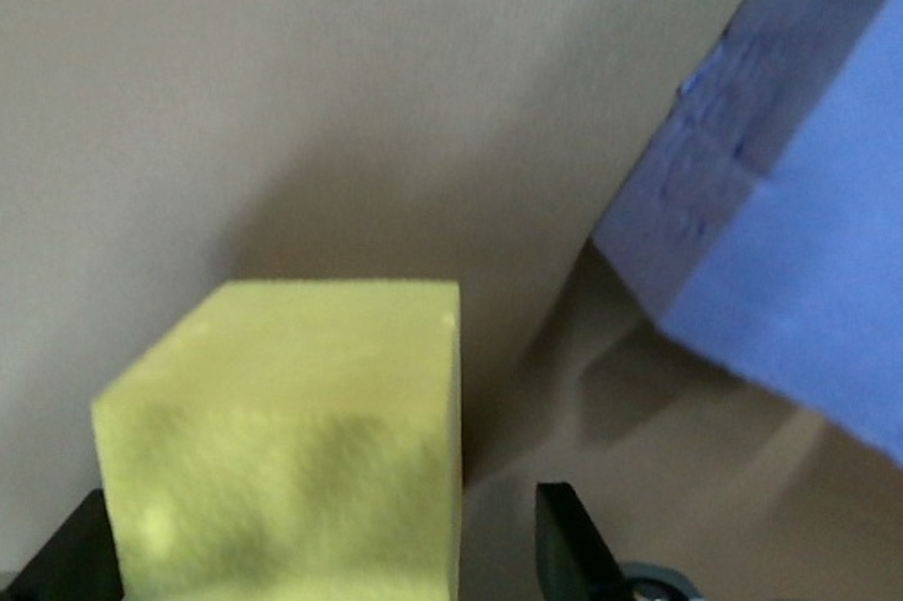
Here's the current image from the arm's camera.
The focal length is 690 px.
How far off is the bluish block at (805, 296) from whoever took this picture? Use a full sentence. Along the camera's viewing axis, the bluish block at (805, 296) is 3.8 inches out.
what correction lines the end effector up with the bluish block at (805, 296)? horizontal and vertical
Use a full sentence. Aligning the claw with the bluish block at (805, 296) in the tool frame takes 2.8 inches to the right and 2.3 inches up.
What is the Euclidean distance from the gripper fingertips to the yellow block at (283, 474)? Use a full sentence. Measured at the fingertips, my distance to the yellow block at (283, 474) is 2.3 inches.
